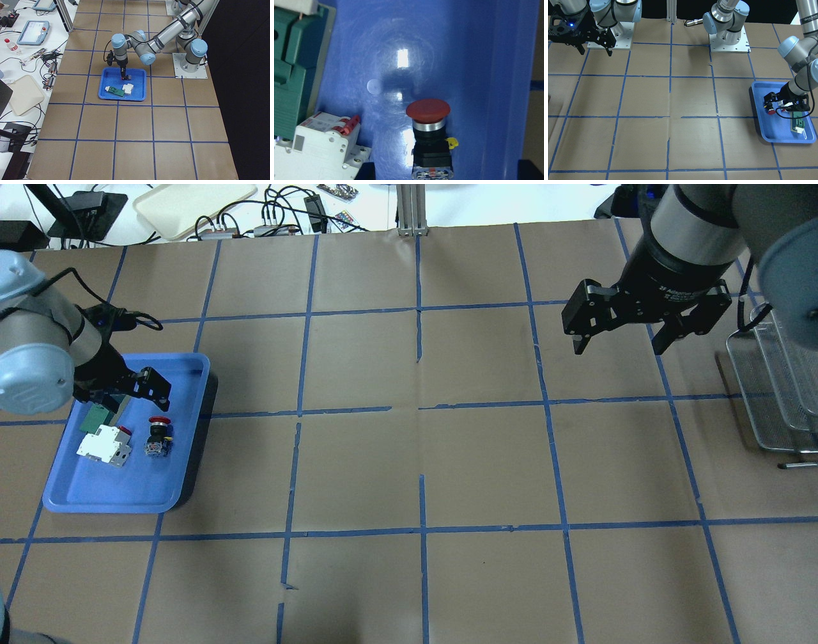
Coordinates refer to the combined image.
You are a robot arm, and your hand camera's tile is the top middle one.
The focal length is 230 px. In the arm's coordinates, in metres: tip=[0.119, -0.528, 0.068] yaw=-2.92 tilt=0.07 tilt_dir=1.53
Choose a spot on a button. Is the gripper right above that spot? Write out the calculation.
Button: pixel (429, 142)
Where the gripper would land: (441, 139)
Offset right in the picture ≈ -0.012 m
Offset up in the picture ≈ -0.001 m
Picture right, in the arm's axes = (cos(yaw), sin(yaw)) = (cos(-2.92), sin(-2.92)) = (-0.976, -0.220)
Picture up, in the arm's axes = (-sin(yaw), cos(yaw)) = (0.220, -0.976)
Move = offset right · picture right + offset up · picture up = -0.012 · (-0.976, -0.220) + (-0.001) · (0.220, -0.976) = (0.011, 0.004) m
Target = tip + move = (0.119, -0.528) + (0.011, 0.004) = (0.130, -0.524) m
Distance to move = √(0.011² + 0.004²) = 0.012 m
Lined up (within 0.02 m)? 0.012 < 0.02, so yes
